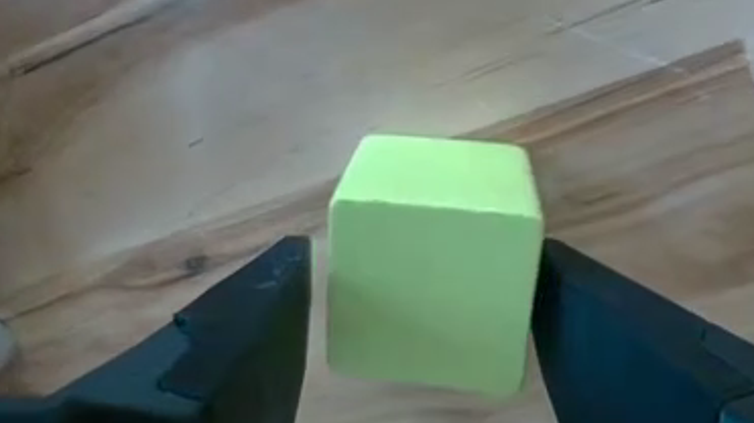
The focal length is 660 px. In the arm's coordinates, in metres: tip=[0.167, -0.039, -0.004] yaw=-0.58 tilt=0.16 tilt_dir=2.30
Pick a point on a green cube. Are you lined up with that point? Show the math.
Green cube: at (433, 261)
Where the gripper would land: (431, 271)
Gap right in the image ~ 0.001 m
Gap up in the image ~ 0.011 m
Image right, in the arm's axes = (cos(yaw), sin(yaw)) = (cos(-0.58), sin(-0.58)) = (0.836, -0.548)
Image up, in the arm's axes = (-sin(yaw), cos(yaw)) = (0.548, 0.836)
Move = gap right * image right + gap up * image up = 0.001 * (0.836, -0.548) + 0.011 * (0.548, 0.836) = (0.007, 0.009) m
Target = tip + move = (0.167, -0.039) + (0.007, 0.009) = (0.174, -0.030) m
Distance to move = sqrt(0.007**2 + 0.009**2) = 0.011 m
Lined up (within 0.02 m)? 0.011 < 0.02, so yes
